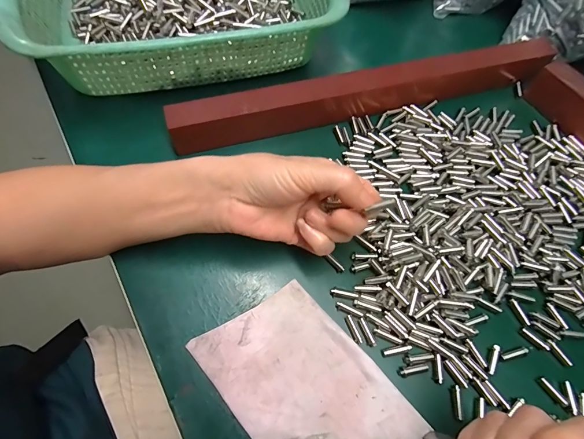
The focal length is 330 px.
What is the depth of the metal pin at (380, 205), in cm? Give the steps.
Edges: (363, 213), (395, 198)
Physical size ≈ 2.2 cm
Size in pixels = √((395 − 363)² + (213 − 198)²) = 35 px
Distance = focal length × physical size / size in pixels = 330 × 2.2 / 35 = 20.7 cm
